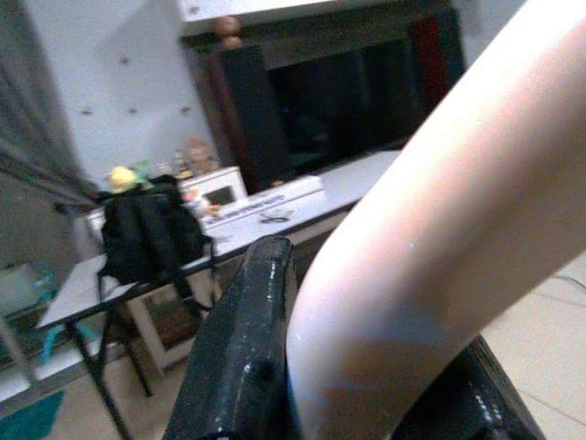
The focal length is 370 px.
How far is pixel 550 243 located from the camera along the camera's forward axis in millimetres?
61

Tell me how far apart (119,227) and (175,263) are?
0.534ft

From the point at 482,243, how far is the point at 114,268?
1067mm

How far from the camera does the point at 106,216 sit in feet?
3.138

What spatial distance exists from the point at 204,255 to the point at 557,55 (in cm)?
104.1

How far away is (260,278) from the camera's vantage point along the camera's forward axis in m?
0.071

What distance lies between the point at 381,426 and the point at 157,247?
3.003 feet

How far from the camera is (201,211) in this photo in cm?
105.0

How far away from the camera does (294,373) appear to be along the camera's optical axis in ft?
0.198

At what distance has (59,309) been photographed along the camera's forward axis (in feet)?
3.284

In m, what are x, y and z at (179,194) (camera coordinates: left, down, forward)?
(0.307, -0.053, 0.993)

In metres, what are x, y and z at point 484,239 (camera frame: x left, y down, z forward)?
(-0.031, 0.004, 0.060)

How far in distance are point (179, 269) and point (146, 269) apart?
0.083 meters

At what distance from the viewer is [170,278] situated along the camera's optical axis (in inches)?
36.60

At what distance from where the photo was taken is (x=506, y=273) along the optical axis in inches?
2.48

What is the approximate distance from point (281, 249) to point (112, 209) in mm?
953

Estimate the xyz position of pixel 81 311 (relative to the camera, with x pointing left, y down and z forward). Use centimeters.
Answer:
(54.0, 24.6, 94.2)

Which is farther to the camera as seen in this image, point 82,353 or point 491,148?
point 82,353

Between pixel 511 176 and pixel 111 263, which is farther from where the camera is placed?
pixel 111 263

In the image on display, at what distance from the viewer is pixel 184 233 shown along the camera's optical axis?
100.3cm

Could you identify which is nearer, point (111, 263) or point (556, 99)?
point (556, 99)
